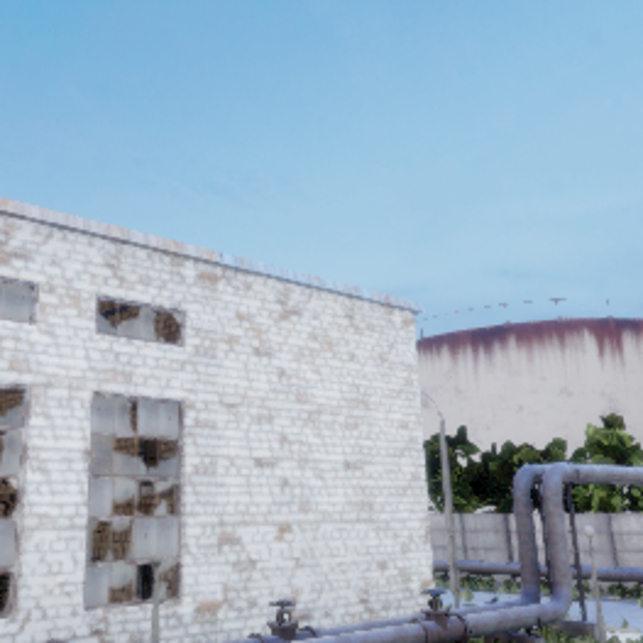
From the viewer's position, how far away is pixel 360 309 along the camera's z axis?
89.8ft

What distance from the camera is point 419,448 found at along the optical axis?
28.2 metres

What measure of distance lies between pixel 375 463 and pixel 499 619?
20.5 feet

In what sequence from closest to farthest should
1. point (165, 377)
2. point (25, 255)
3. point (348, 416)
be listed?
1. point (25, 255)
2. point (165, 377)
3. point (348, 416)

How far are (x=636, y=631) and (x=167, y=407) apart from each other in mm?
17246

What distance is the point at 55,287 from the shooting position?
1898 cm

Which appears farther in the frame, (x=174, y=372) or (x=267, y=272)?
(x=267, y=272)

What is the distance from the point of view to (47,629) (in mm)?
17354

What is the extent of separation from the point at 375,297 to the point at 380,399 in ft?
11.7

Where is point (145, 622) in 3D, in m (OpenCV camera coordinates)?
(-4.43, 7.36, 19.17)

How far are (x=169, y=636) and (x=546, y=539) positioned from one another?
13.2 metres

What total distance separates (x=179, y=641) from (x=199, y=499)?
3499 millimetres

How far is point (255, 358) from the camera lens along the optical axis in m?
23.4

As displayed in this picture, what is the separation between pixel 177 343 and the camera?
23330mm

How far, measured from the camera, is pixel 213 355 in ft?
73.1

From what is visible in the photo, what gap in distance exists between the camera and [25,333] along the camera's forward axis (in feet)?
59.7

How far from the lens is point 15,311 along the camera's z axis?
29.2 metres

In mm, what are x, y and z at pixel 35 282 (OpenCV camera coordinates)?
(-7129, -969, 18617)

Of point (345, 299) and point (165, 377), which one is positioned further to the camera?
point (345, 299)

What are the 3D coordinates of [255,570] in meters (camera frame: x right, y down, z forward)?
(-1.97, 6.90, 21.95)

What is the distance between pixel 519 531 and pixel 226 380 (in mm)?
10885

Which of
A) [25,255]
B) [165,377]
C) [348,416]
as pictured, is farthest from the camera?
[348,416]
